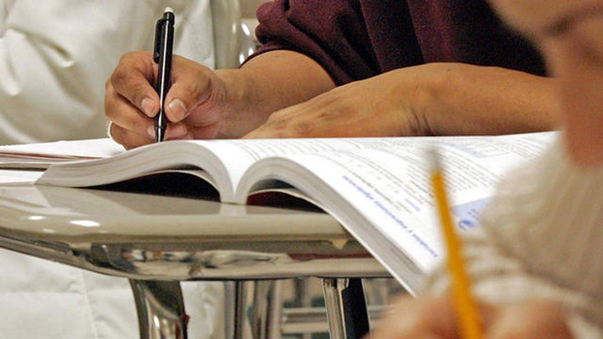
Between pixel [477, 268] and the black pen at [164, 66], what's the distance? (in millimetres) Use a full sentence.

The segment joining pixel [477, 268] and the black pen at [164, 66] has a length of 758 millimetres.

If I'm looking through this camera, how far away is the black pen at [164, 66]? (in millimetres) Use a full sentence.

From the viewpoint of this photo, the black pen at [164, 66] is 1253 millimetres away.

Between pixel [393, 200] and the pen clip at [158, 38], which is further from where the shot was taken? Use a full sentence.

Of the pen clip at [158, 38] and pixel [393, 200], the one with the larger depth is the pen clip at [158, 38].

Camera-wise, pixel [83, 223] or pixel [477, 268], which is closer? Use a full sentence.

Of pixel [83, 223] and pixel [477, 268], the camera is closer to pixel [477, 268].

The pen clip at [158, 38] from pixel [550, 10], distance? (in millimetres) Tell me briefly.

Straight-line distance, the pen clip at [158, 38] to pixel [550, 10]: 874 millimetres.

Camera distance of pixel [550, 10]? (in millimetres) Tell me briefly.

The image puts pixel [550, 10] at a depth of 474 millimetres.

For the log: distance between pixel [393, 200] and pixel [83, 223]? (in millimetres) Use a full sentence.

The direct distance between pixel [393, 200] and pixel [83, 223] works out to 171 millimetres.

